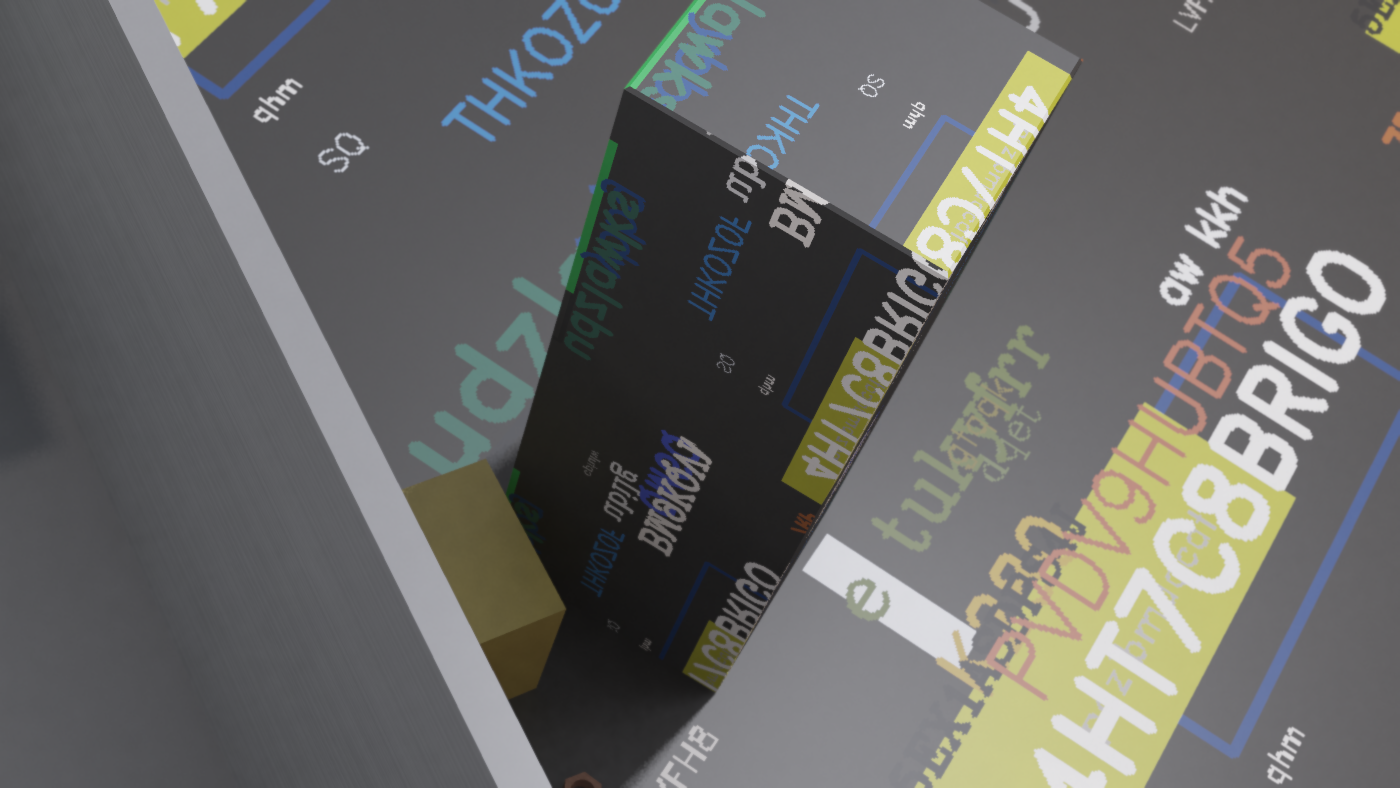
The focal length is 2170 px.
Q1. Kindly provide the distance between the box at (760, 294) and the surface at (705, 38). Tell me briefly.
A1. I get 55 millimeters.

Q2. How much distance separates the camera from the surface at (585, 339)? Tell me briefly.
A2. Estimated at 501 millimeters.

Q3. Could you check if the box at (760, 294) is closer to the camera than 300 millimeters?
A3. no

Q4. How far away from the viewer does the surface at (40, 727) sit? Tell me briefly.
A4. It's roughly 550 millimeters from the lens.

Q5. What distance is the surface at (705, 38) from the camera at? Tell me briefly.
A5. The camera is 439 millimeters from the surface at (705, 38).

